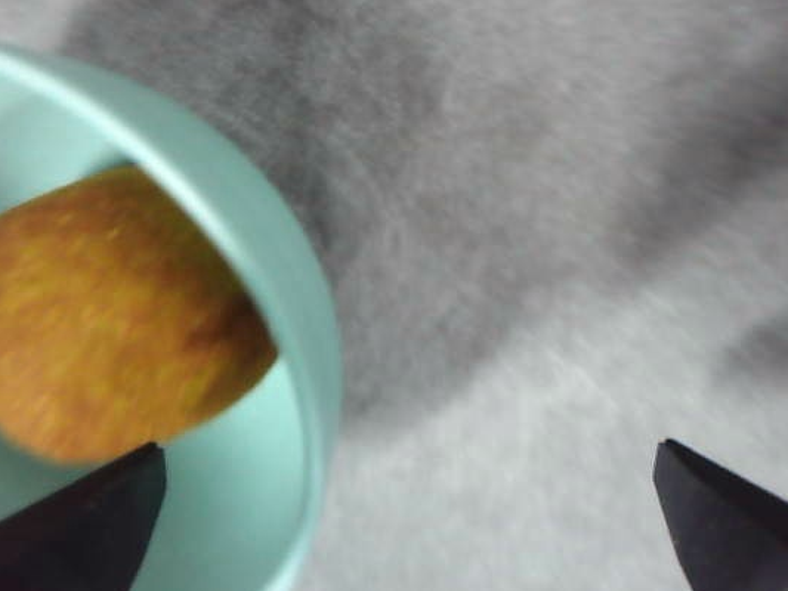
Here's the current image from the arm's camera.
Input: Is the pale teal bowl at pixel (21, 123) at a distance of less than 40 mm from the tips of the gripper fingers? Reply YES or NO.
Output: NO
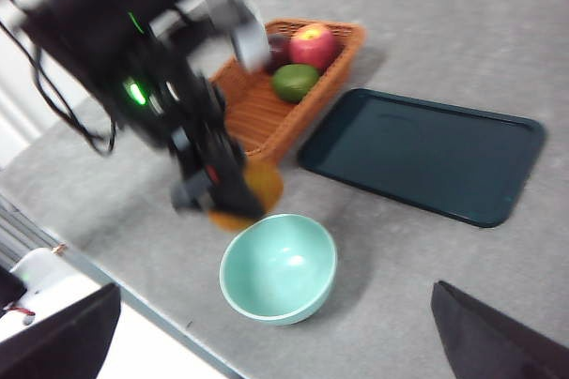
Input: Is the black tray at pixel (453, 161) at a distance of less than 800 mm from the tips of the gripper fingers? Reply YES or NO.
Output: YES
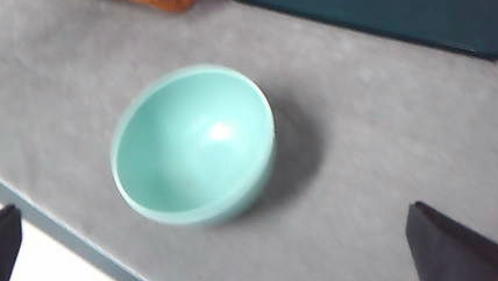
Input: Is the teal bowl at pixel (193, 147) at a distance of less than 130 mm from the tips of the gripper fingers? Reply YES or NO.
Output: NO
